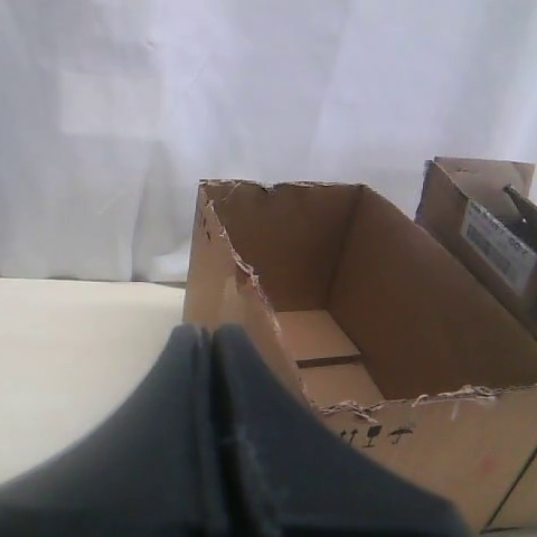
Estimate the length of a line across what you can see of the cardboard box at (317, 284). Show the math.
True size: about 36.8 cm
Endpoints: (198, 194), (535, 448)
Apparent size = sqrt((535 - 198)^2 + (448 - 194)^2) = 422 px
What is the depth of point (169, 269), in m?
0.76
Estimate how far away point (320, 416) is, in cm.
34.1
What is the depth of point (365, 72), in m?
0.63
